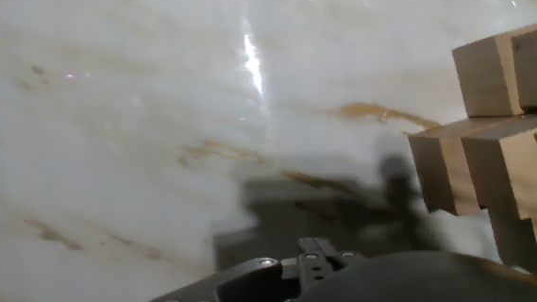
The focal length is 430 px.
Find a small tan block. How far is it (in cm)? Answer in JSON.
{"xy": [497, 96], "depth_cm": 31.2}
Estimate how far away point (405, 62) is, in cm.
35.7
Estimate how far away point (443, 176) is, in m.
0.313
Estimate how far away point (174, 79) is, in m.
0.362
